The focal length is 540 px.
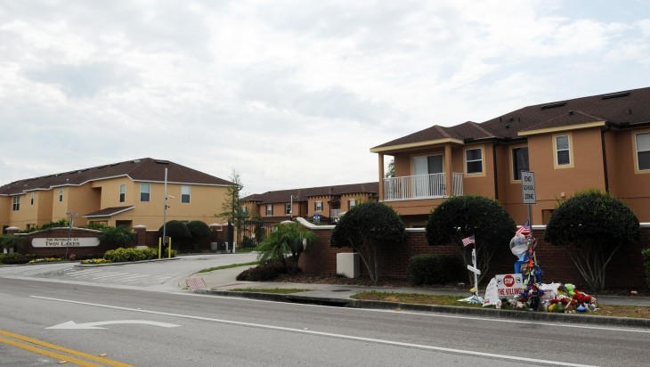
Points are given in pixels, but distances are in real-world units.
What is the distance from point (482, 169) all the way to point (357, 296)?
11672 millimetres

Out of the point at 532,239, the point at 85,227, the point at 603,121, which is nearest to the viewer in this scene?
the point at 532,239

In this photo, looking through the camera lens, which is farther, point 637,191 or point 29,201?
point 29,201

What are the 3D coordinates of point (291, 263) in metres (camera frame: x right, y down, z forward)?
(-1.33, 3.17, 21.50)

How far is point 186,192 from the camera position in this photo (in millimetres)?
48125

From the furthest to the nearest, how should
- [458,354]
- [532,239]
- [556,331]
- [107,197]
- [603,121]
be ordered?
[107,197] > [603,121] > [532,239] > [556,331] > [458,354]

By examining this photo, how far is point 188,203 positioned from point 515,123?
31.5 m

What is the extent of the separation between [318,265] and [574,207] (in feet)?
32.5

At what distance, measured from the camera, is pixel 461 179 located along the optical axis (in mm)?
24109

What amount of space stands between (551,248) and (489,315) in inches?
193

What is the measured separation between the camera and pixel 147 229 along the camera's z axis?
4416 centimetres

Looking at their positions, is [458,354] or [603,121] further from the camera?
[603,121]

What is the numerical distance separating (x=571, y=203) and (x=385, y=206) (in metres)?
5.89

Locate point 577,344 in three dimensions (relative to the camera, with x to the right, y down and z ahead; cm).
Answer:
(385, 245, 823)

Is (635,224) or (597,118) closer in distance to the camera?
(635,224)

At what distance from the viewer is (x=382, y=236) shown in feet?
57.0

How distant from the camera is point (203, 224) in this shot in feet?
143

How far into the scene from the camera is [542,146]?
21.6 metres

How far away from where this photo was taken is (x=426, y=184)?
24.5 meters

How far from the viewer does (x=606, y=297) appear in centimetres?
1312

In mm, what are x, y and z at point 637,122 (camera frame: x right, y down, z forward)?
(11659, -2272, 20109)

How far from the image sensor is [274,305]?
14.0 metres

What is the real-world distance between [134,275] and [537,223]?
17.4 m
